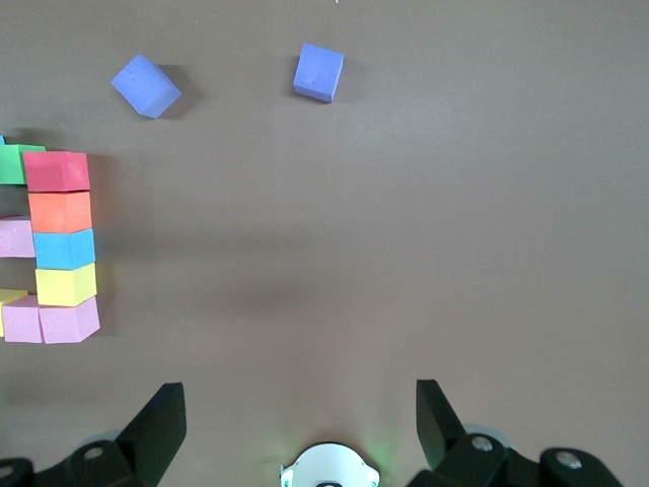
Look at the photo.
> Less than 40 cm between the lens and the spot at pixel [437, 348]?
no
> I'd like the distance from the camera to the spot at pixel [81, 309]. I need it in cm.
roughly 65.7 cm
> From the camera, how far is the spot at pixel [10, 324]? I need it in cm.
roughly 64.2 cm
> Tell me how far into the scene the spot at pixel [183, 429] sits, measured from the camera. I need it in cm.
roughly 16.2 cm
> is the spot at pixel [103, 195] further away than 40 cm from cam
yes
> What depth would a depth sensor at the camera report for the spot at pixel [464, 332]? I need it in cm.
roughly 70.1 cm
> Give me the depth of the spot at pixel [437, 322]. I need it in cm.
roughly 69.8 cm
